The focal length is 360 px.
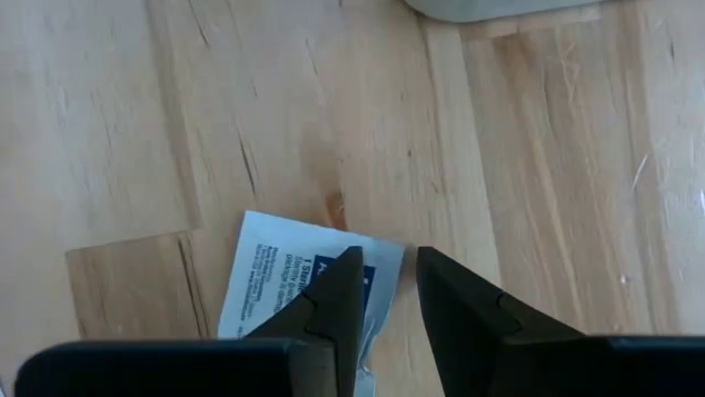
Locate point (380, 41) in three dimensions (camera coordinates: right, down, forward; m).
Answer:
(0.008, -0.045, 0.103)

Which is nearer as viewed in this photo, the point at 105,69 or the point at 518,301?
the point at 518,301

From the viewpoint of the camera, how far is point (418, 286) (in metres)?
0.10

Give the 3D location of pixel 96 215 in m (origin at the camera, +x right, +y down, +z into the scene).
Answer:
(-0.076, 0.005, 0.107)

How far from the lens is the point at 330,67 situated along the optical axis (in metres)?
0.10

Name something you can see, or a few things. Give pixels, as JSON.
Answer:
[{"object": "white-and-blue sachet", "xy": [295, 289]}]

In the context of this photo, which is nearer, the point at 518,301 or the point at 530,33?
the point at 518,301

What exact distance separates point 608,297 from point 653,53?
7.2 centimetres

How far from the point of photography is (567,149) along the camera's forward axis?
4.03 inches

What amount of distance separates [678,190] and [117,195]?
16.4 centimetres

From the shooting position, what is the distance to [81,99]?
10.5cm

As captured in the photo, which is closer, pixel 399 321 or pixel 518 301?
pixel 518 301

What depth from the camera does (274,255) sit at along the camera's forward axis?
10.3 centimetres

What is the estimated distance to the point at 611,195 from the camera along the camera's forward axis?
0.336ft

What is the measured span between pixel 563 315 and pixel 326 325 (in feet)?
0.26

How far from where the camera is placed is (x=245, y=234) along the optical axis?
10.4 centimetres

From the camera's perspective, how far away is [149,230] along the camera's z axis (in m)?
0.11

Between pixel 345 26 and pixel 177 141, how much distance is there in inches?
2.32
